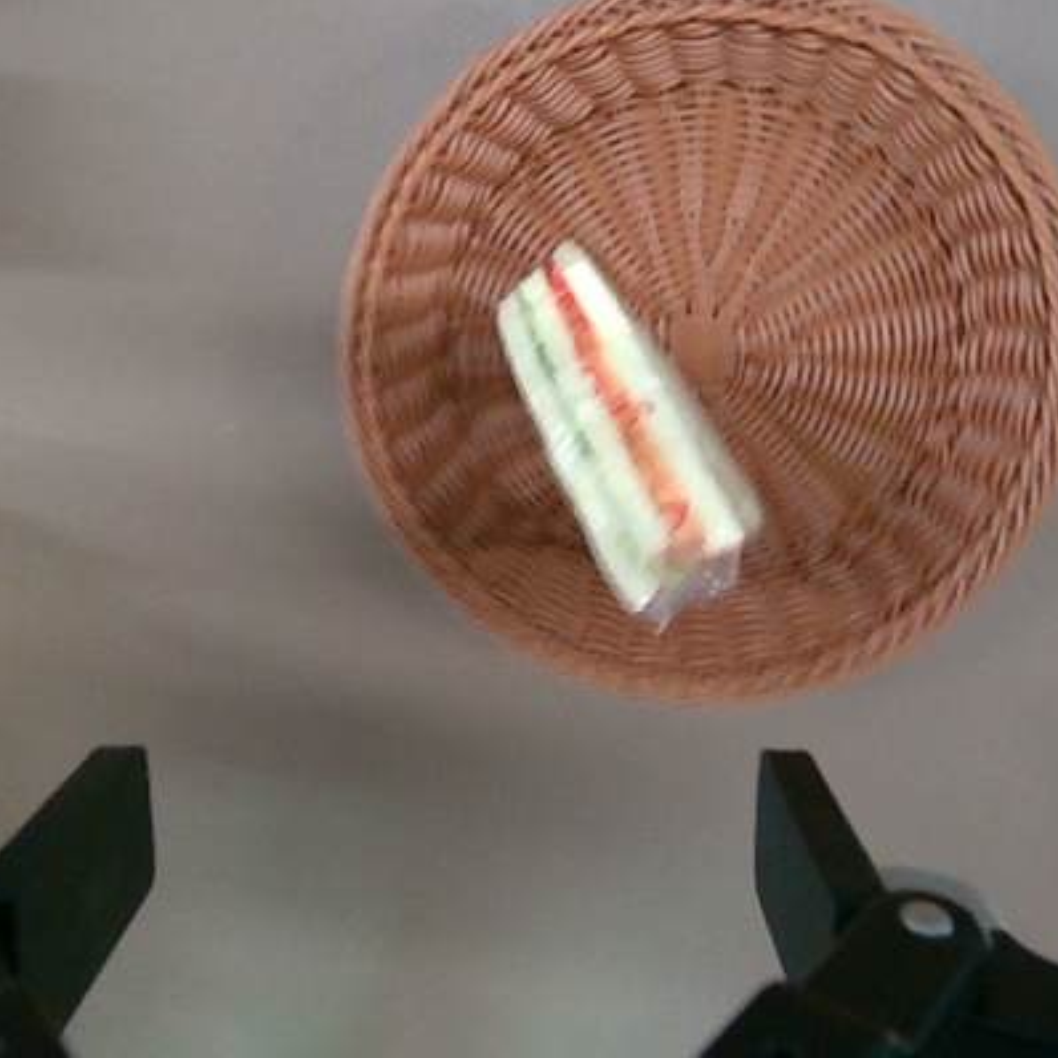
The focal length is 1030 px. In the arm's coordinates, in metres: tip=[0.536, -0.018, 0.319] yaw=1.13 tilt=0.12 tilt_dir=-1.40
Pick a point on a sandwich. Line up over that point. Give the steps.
Sandwich: pixel (626, 434)
Where the gripper would land: (561, 431)
Error right in the picture ≈ 0.024 m
Error up in the picture ≈ 0.001 m
Picture right, in the arm's axes = (cos(yaw), sin(yaw)) = (cos(1.13), sin(1.13)) = (0.427, 0.904)
Picture up, in the arm's axes = (-sin(yaw), cos(yaw)) = (-0.904, 0.427)
Move = error right × picture right + error up × picture up = 0.024 × (0.427, 0.904) + 0.001 × (-0.904, 0.427) = (0.009, 0.022) m
Goal = tip + move = (0.536, -0.018) + (0.009, 0.022) = (0.545, 0.004) m
Distance to move = √(0.009² + 0.022²) = 0.024 m
Lined up to begin with (within 0.02 m)? 0.024 ≥ 0.02, so no
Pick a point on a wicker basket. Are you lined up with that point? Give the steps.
Wicker basket: pixel (929, 211)
Where the gripper would land: (561, 431)
Error right in the picture ≈ 0.147 m
Error up in the picture ≈ 0.077 m
Picture right, in the arm's axes = (cos(yaw), sin(yaw)) = (cos(1.13), sin(1.13)) = (0.427, 0.904)
Picture up, in the arm's axes = (-sin(yaw), cos(yaw)) = (-0.904, 0.427)
Move = error right × picture right + error up × picture up = 0.147 × (0.427, 0.904) + 0.077 × (-0.904, 0.427) = (-0.007, 0.166) m
Goal = tip + move = (0.536, -0.018) + (-0.007, 0.166) = (0.529, 0.148) m
Distance to move = √((-0.007)² + 0.166²) = 0.166 m
Lined up (within 0.02 m)? 0.166 ≥ 0.02, so no
